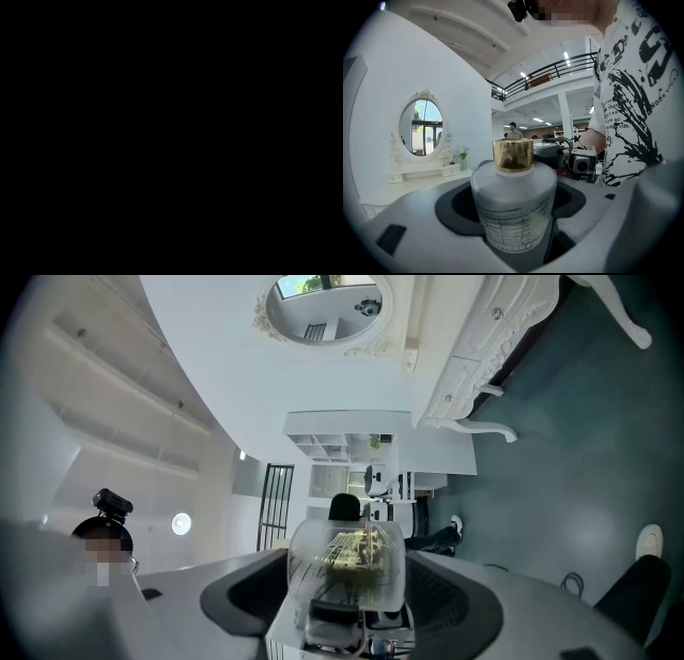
Relative to the camera, the shiny gold cap at pixel (513, 155) sits at a depth of 0.08m.
Point (557, 104) appears at a camera distance of 3.17m.
In the real scene, the shiny gold cap at pixel (513, 155) and point (450, 85) are separated by 1.20m, point to point.
As the crow flies, point (499, 66) to point (510, 73) is 0.75m.
The segment joining point (522, 121) and point (531, 121) has a length of 0.54m.
